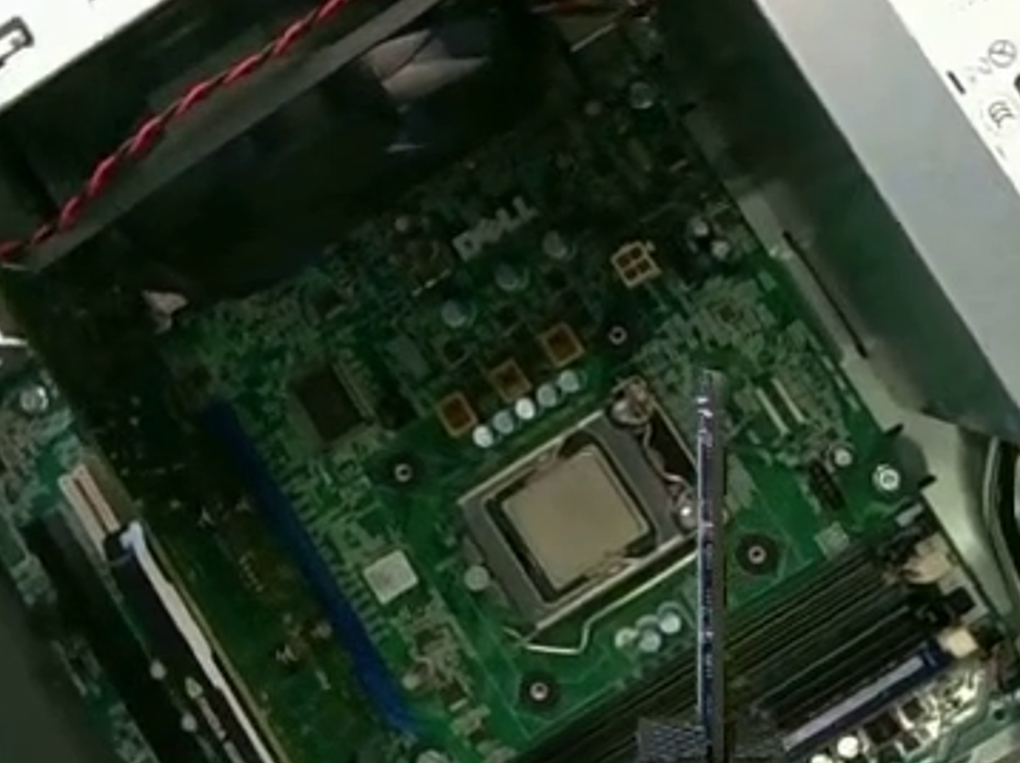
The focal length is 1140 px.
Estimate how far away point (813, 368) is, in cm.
32.7
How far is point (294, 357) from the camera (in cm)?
33.4
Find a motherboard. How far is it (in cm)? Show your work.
Pixel: (343, 528)
Opposite edges: (80, 691), (848, 378)
Span in the image = sqrt((848 - 80)^2 + (691 - 378)^2) = 829 px
Actual span ≈ 24.6 cm
Depth = focal length * actual span / span in the image = 1140 * 24.6 / 829 = 33.8 cm
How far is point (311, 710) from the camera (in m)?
0.282
